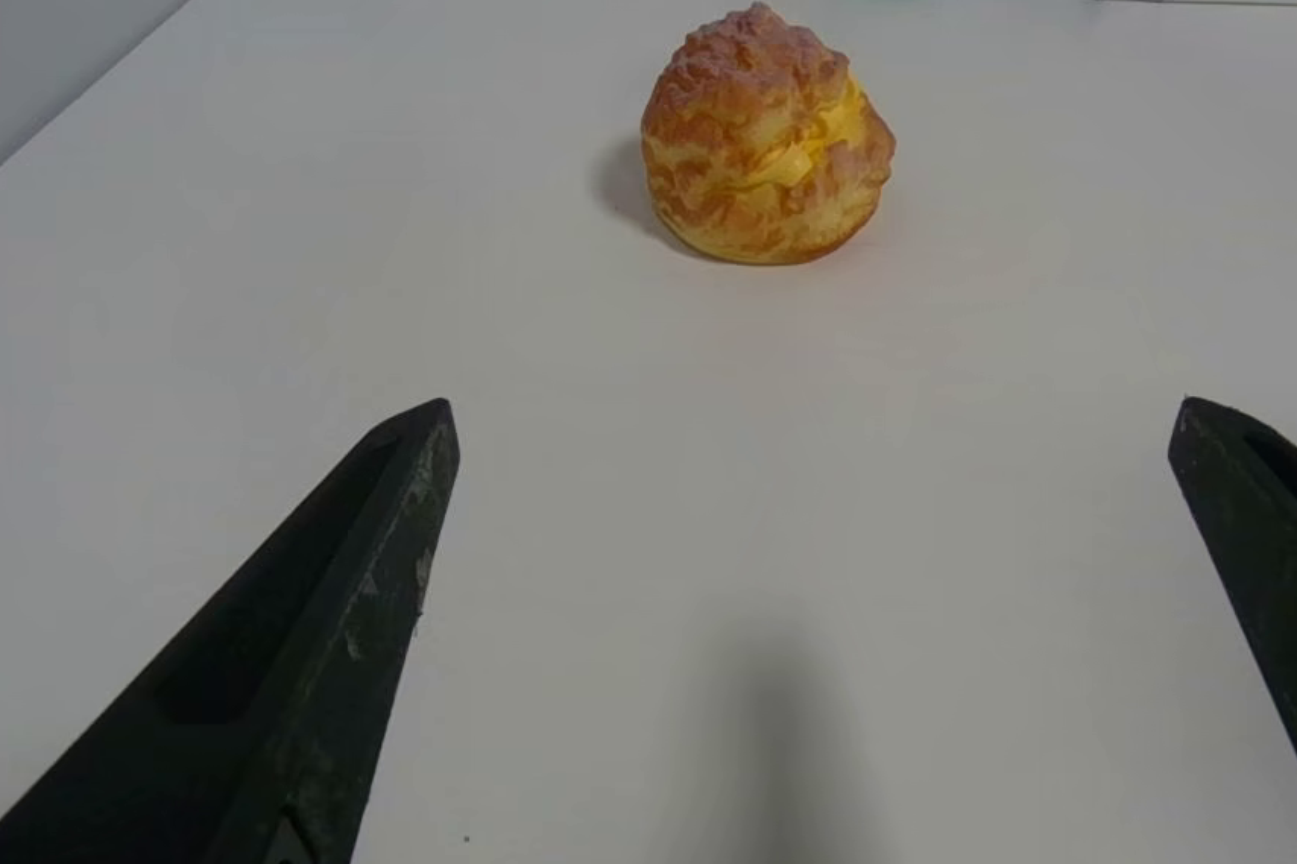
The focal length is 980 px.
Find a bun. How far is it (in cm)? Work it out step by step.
Location: (764, 138)
Edges: (654, 86), (876, 208)
Apparent span = sqrt((876 - 654)^2 + (208 - 86)^2) = 253 px
True span ≈ 7.6 cm
Distance = focal length * true span / apparent span = 980 * 7.6 / 253 = 29.4 cm
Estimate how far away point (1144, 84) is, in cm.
42.2
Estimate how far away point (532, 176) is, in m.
0.33
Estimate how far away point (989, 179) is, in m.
0.35
